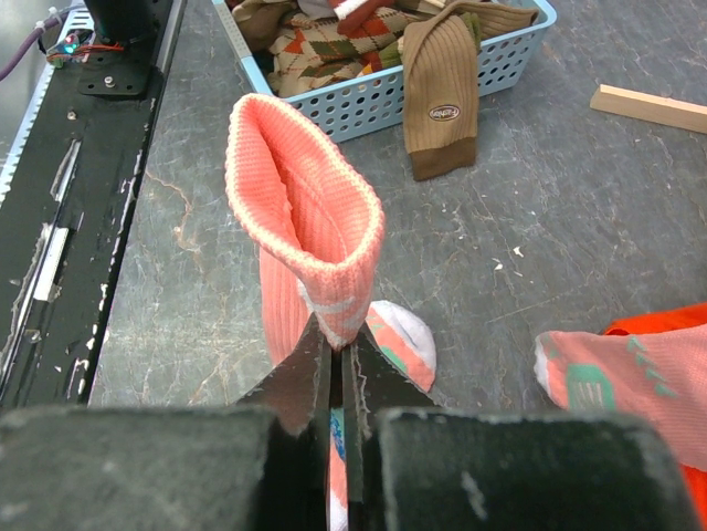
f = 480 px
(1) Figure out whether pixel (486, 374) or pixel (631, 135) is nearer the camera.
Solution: Pixel (486, 374).
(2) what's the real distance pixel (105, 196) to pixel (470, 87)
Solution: 34.8 cm.
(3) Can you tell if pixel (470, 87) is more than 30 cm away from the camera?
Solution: Yes.
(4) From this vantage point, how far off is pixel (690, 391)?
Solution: 23.0 cm.
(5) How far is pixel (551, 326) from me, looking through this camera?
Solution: 40.0 cm.
